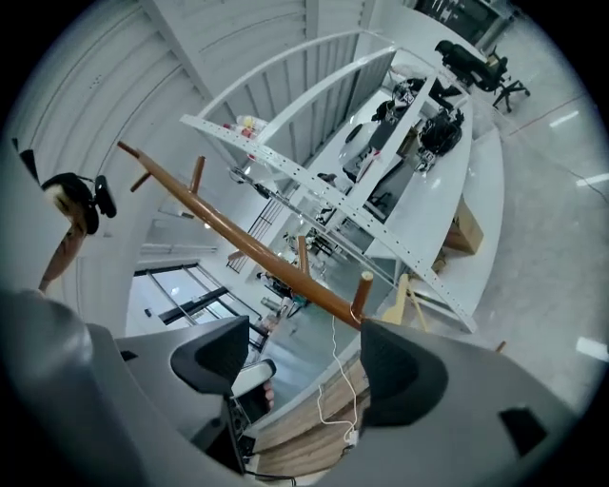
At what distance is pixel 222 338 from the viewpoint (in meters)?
0.052

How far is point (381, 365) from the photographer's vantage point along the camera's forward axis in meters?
0.057

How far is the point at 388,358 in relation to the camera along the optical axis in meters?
0.053

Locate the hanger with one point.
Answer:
(408, 298)

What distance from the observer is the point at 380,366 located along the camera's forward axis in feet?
0.190

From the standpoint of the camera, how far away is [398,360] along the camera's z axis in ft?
0.153
